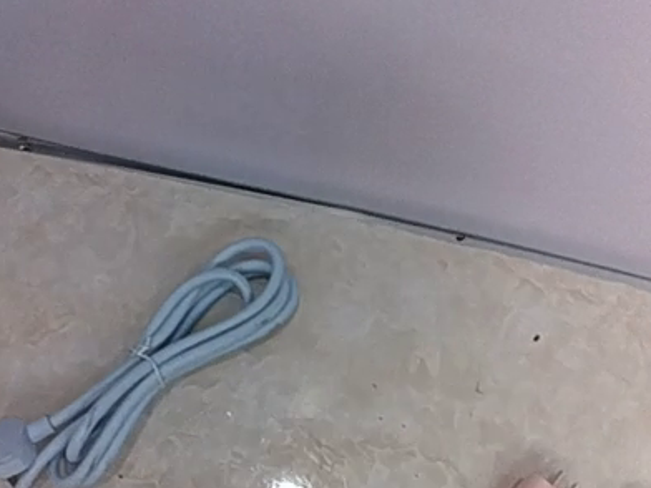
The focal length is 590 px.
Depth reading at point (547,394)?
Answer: about 34 centimetres
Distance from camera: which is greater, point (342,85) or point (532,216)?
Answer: point (532,216)
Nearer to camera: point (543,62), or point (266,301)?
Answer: point (543,62)
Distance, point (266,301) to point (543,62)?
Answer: about 20 centimetres
